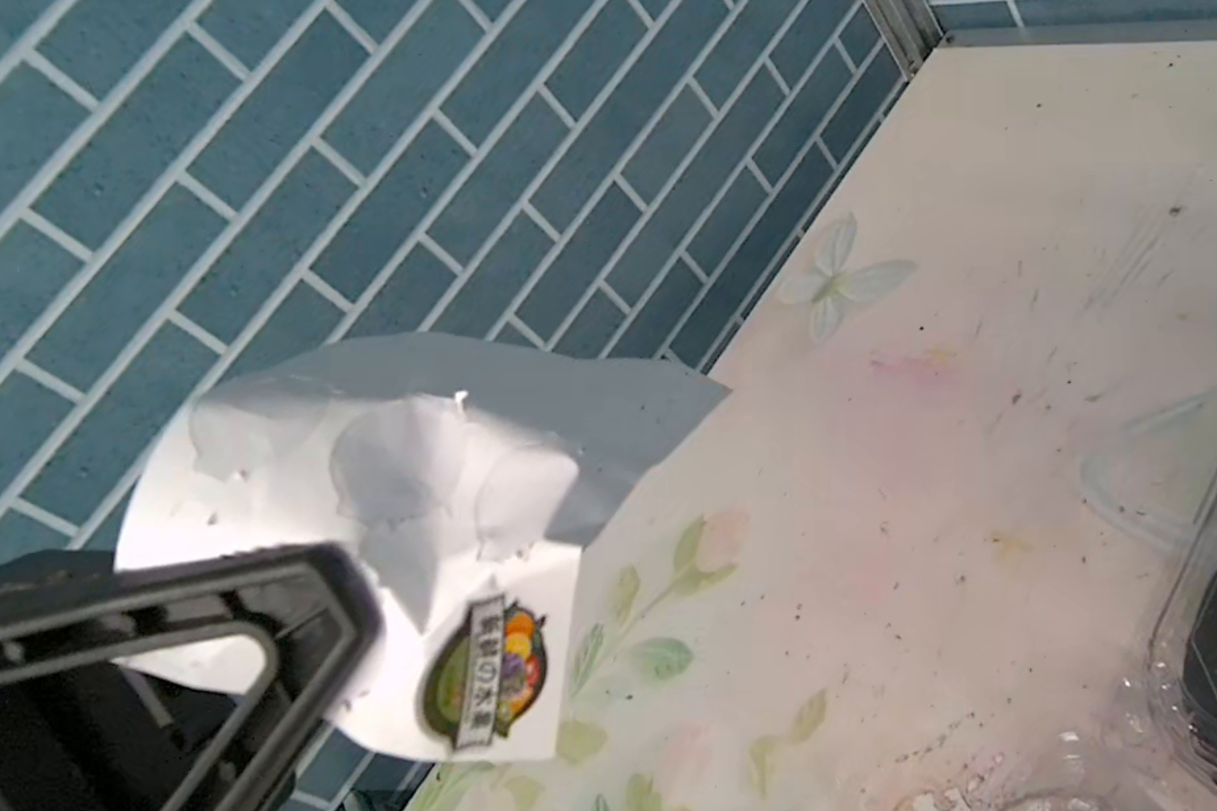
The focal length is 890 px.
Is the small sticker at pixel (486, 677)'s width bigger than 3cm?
nope
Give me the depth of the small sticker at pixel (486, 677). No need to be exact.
12cm, roughly.
